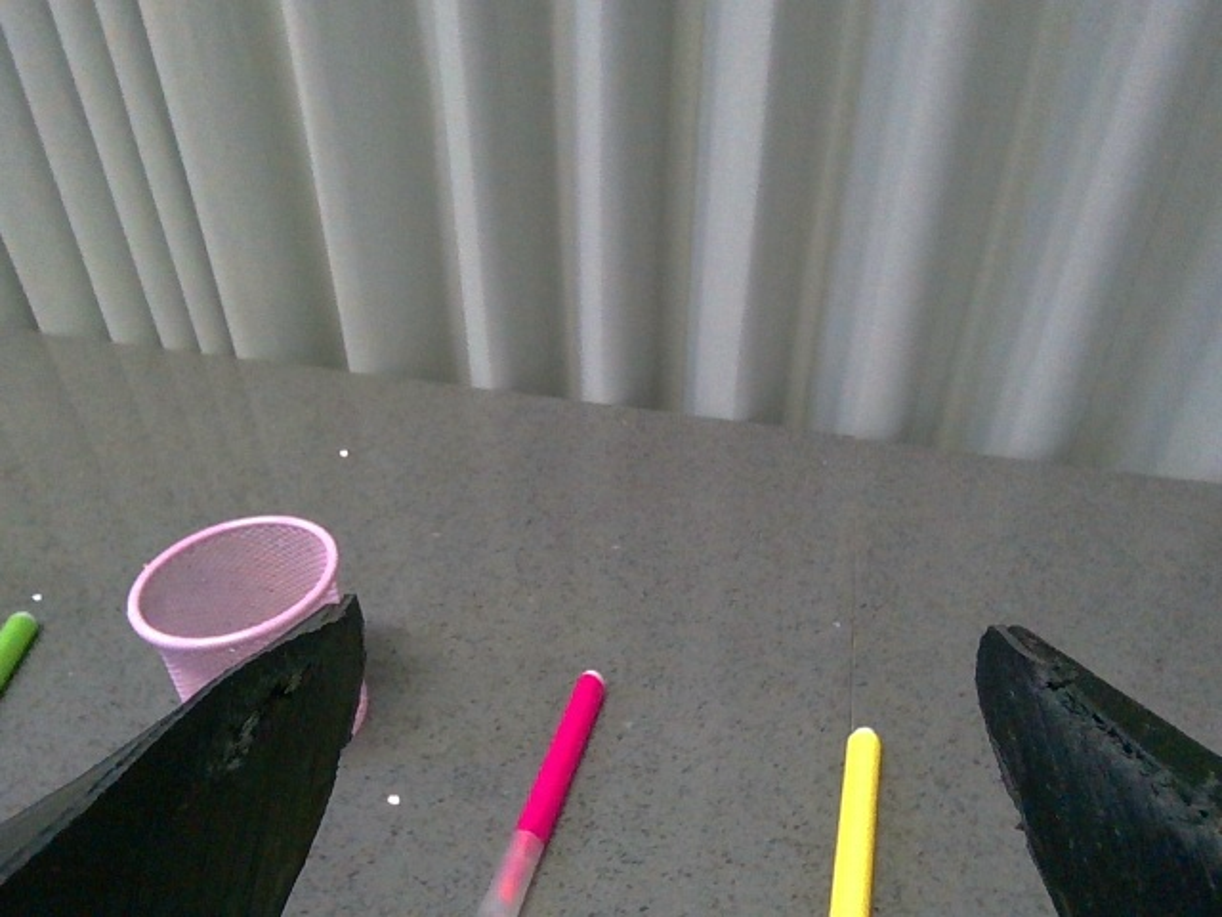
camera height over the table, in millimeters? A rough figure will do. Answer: 315
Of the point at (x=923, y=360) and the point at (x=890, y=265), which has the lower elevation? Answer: point at (x=923, y=360)
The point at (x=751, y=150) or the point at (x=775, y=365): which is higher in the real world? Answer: point at (x=751, y=150)
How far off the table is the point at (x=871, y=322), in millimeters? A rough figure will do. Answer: 98
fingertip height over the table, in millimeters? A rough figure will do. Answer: 244
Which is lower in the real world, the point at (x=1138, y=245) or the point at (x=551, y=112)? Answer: point at (x=1138, y=245)
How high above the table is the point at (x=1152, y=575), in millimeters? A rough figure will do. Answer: 0
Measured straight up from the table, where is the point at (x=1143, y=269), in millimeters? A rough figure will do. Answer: 153
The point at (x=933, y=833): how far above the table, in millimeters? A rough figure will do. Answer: 0
